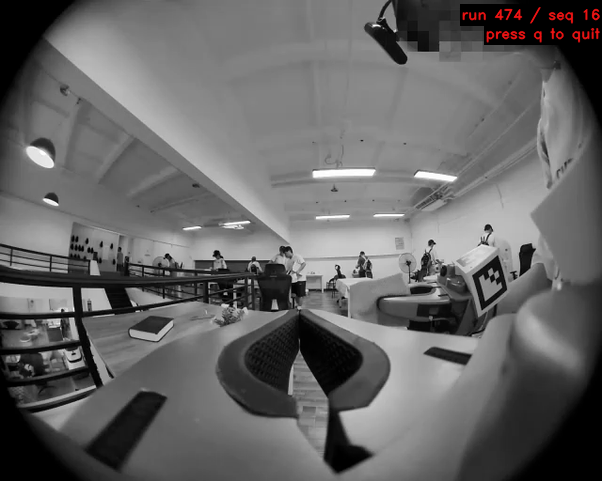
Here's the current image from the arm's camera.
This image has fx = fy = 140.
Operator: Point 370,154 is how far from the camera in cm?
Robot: 273
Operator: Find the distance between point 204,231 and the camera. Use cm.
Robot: 560
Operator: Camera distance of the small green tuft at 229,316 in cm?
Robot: 55
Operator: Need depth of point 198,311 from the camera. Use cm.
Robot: 88
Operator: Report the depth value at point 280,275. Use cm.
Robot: 192
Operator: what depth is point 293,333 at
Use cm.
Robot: 9
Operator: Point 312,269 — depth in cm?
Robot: 555
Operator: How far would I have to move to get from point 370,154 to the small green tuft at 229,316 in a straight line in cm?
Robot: 372
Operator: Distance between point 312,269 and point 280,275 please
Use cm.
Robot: 377
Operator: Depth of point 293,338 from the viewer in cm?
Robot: 9
